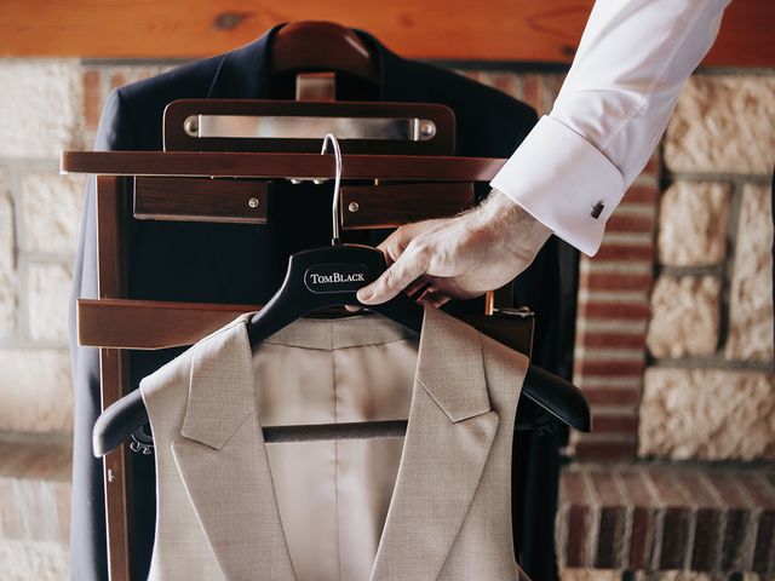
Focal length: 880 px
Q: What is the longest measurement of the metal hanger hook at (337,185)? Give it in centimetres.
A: 9.9 centimetres
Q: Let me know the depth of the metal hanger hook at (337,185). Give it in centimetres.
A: 75.9 centimetres
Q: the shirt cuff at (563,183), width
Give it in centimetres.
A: 10.6 centimetres
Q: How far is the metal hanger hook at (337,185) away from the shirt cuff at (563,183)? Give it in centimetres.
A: 19.8 centimetres
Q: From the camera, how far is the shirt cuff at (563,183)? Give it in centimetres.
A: 77.1 centimetres
